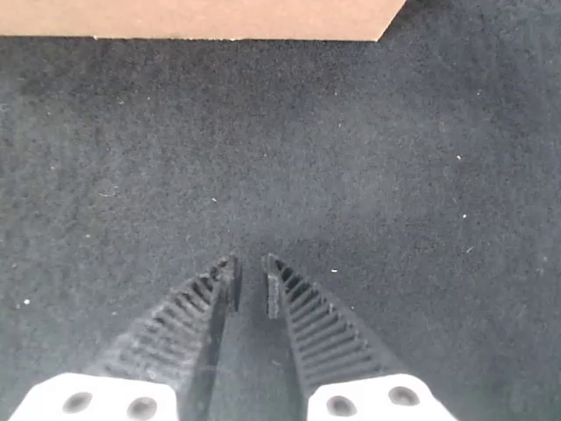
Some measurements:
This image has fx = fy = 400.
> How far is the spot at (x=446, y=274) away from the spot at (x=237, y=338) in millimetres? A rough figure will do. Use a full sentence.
The spot at (x=446, y=274) and the spot at (x=237, y=338) are 80 mm apart.
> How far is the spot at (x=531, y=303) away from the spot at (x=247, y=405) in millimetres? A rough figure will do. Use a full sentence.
The spot at (x=531, y=303) and the spot at (x=247, y=405) are 111 mm apart.
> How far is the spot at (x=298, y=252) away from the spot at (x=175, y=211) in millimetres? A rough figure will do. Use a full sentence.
The spot at (x=298, y=252) and the spot at (x=175, y=211) are 48 mm apart.
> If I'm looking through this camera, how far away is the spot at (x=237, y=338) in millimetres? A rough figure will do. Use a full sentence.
The depth of the spot at (x=237, y=338) is 142 mm.
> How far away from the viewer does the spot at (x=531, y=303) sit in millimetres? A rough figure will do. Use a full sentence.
The spot at (x=531, y=303) appears at a camera distance of 148 mm.
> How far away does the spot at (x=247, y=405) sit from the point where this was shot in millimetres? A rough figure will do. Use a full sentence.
In camera coordinates, the spot at (x=247, y=405) has a depth of 142 mm.
